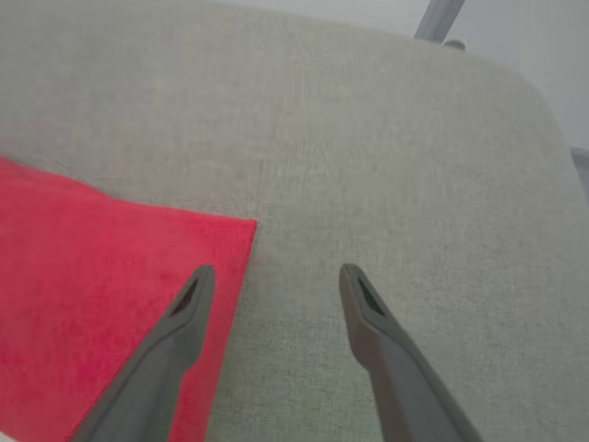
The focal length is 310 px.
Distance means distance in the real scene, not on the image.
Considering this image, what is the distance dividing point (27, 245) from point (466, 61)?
15.43 inches

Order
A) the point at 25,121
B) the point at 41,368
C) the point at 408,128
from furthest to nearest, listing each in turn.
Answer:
the point at 408,128, the point at 25,121, the point at 41,368

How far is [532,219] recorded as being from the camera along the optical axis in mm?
235

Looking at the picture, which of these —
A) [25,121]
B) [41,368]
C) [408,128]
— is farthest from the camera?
[408,128]

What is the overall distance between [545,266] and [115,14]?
0.394 meters

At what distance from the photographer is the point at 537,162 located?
0.265m

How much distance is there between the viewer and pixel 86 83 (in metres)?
0.209

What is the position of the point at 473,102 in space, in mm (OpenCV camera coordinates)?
(161, -107, 284)

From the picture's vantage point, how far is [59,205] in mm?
155

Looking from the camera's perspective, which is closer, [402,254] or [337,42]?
[402,254]

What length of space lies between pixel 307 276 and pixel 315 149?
93 millimetres

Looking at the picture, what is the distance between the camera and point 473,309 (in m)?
0.196

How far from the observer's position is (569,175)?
0.267 meters

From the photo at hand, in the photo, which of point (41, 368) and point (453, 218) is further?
point (453, 218)

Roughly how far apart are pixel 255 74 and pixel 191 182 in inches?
4.41

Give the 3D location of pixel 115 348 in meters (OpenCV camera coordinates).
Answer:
(-0.085, 0.061, 0.139)

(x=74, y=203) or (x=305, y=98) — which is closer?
(x=74, y=203)

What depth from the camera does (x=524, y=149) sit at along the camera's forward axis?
0.886ft

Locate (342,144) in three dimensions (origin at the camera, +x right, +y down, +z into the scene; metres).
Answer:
(0.035, -0.056, 0.228)

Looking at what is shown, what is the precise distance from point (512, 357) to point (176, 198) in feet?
0.732

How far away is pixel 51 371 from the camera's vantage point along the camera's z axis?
0.130 metres

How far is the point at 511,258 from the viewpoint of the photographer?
0.710 feet

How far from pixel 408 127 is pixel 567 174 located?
144 mm
